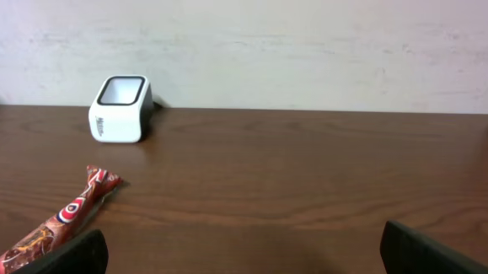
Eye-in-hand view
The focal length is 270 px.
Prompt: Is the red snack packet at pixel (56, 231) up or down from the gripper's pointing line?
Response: Down

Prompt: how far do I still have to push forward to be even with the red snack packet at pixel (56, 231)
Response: 0.138 metres

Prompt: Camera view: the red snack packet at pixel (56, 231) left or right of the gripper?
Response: Left

